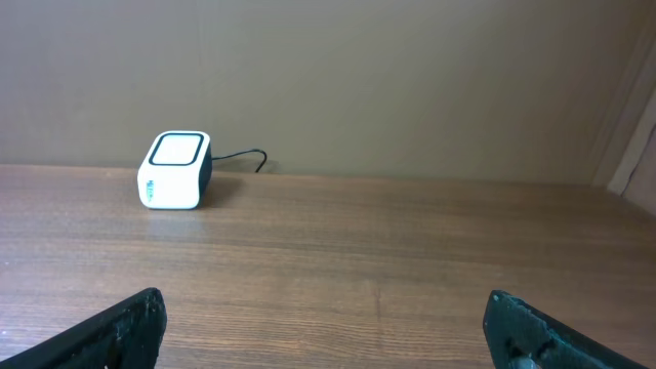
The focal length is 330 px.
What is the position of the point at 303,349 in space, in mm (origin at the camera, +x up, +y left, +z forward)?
(-147, 19, 293)

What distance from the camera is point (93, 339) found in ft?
0.219

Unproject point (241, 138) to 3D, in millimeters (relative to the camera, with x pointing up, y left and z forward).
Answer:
(83, 156, 622)

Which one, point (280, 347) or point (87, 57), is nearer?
point (280, 347)

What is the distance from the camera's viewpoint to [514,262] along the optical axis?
16.33 inches

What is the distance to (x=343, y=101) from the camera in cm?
58.8

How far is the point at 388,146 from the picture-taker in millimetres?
620

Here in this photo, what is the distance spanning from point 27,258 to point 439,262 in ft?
1.613

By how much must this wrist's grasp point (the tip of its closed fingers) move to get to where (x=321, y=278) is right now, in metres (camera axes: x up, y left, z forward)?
(-0.073, 0.004, 0.283)

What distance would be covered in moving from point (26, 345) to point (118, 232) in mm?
176

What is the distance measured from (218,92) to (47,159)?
14.95 inches

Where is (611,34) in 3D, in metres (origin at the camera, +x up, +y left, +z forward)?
(0.240, -0.462, 0.531)

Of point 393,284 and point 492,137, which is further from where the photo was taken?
point 492,137

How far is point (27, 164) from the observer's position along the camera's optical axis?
0.633 m

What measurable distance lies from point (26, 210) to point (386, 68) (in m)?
0.598

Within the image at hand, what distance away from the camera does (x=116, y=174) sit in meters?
0.608

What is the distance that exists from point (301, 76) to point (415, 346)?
1.466ft

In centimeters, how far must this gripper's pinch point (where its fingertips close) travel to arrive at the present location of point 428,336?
26.0

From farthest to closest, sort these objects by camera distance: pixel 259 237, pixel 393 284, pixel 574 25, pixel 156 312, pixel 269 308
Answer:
pixel 574 25, pixel 259 237, pixel 393 284, pixel 269 308, pixel 156 312

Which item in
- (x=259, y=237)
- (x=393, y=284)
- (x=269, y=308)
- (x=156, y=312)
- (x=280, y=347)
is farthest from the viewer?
(x=259, y=237)

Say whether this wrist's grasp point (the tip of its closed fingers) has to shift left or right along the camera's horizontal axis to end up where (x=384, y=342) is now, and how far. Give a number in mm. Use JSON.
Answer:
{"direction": "right", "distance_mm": 55}

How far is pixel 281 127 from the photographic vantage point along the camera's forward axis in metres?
0.611

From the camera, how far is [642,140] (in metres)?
0.576

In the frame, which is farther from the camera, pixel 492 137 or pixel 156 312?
pixel 492 137

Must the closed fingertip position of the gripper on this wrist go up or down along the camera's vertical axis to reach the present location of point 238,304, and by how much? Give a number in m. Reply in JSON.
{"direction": "down", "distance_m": 0.089}

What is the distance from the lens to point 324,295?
0.353 meters

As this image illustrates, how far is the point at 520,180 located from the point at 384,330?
48.3cm
